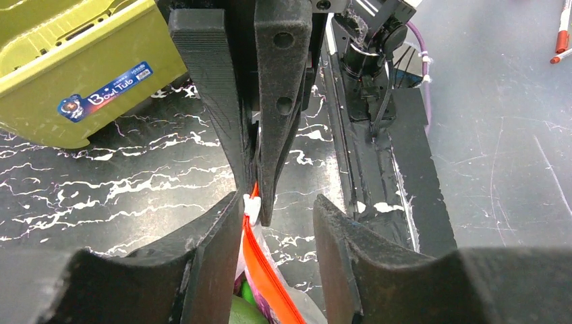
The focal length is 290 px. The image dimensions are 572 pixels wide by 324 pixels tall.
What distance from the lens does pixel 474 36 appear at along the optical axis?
481mm

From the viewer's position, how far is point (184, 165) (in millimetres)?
418

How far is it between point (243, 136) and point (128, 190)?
328 millimetres

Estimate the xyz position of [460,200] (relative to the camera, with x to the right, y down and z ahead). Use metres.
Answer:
(0.244, 0.048, 0.392)

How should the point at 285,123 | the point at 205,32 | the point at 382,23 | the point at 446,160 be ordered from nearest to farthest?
the point at 205,32
the point at 285,123
the point at 382,23
the point at 446,160

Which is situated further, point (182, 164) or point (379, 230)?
point (182, 164)

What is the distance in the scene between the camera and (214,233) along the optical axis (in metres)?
0.10

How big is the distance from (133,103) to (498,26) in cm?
60.2

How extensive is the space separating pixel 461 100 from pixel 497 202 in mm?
159

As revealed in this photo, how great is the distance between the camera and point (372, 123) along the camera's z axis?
424 millimetres

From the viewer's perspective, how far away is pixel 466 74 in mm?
457

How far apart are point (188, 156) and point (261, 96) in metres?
0.32

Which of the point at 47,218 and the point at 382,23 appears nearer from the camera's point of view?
the point at 382,23

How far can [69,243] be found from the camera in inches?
15.19

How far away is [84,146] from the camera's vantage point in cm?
43.2

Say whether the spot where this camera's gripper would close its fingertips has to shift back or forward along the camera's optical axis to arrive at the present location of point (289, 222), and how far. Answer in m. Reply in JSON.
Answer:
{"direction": "forward", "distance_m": 0.239}

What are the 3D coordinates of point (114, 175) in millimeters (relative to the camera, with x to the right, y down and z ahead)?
(-239, 15, 416)

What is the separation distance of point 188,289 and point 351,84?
1.401ft

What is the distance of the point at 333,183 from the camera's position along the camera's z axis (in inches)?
15.94

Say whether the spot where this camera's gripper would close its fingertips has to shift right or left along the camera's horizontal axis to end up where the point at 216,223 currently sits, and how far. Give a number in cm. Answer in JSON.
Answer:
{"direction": "left", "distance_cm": 2.1}

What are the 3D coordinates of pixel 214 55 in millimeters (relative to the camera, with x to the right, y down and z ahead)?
(-27, -45, 118)

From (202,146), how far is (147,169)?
0.274 ft

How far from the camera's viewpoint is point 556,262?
0.107 ft

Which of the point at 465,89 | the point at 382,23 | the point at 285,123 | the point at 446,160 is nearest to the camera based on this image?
the point at 285,123

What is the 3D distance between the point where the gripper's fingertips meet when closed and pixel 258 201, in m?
0.01

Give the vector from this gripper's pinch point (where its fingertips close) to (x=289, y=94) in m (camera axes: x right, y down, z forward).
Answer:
(0.006, -0.051, -0.017)

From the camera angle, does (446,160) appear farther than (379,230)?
Yes
